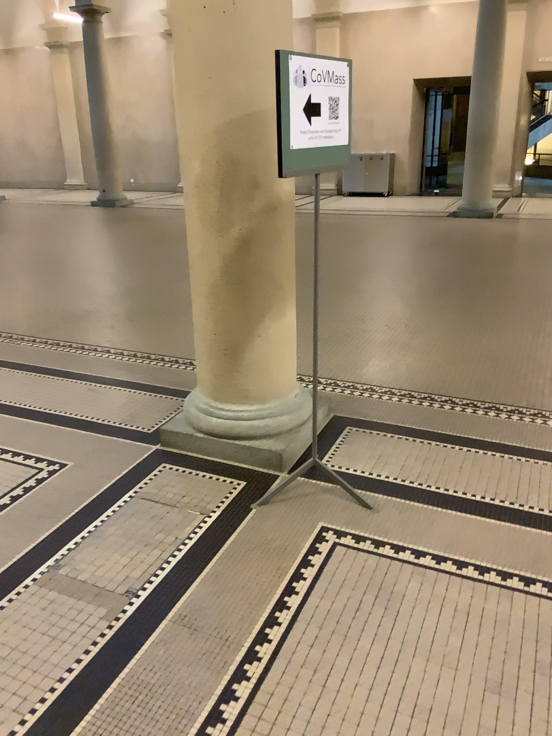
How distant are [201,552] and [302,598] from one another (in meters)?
0.47

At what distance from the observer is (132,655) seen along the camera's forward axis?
1949 mm

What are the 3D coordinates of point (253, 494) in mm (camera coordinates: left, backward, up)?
(100, -2801, -618)

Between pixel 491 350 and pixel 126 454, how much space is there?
8.95ft

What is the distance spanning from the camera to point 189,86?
2.63 meters

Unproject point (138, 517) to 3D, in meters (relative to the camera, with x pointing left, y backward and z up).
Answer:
(0.60, -2.66, -0.69)

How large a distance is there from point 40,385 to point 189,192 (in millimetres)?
1975

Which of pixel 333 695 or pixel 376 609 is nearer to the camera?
pixel 333 695

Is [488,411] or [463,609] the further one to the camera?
[488,411]

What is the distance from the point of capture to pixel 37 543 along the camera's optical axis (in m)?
2.50

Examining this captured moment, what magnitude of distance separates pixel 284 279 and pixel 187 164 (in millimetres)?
699

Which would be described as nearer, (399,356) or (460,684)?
(460,684)

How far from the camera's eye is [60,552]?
2445 mm

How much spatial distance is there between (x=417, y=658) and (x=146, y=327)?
11.9 feet

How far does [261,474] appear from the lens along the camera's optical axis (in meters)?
2.97

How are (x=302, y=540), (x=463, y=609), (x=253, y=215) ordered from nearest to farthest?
(x=463, y=609) → (x=302, y=540) → (x=253, y=215)

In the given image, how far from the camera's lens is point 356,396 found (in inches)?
151

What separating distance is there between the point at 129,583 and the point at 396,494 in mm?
1230

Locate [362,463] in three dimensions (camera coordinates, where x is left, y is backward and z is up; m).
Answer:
(-0.44, -3.07, -0.52)

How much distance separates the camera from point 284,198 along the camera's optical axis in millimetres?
2844

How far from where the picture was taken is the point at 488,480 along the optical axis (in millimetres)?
2873

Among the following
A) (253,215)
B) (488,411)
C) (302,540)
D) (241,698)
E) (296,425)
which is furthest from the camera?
(488,411)

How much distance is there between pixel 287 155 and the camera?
2152mm
